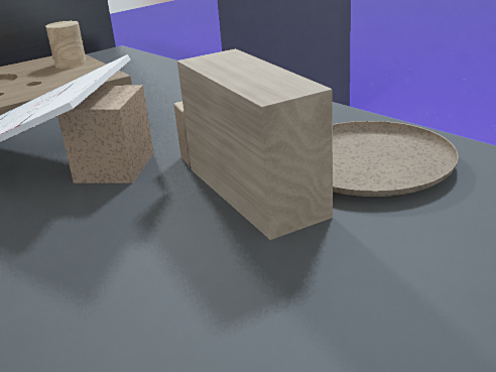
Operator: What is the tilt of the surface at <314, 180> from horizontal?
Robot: About 90 degrees
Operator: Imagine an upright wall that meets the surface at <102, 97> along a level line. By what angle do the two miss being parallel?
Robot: About 90 degrees
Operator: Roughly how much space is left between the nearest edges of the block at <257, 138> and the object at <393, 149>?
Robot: About 6 mm
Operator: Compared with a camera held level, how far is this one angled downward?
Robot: About 27 degrees
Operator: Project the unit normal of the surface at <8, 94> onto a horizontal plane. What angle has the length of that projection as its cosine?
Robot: About 89 degrees
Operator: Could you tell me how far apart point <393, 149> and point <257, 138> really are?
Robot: About 190 mm
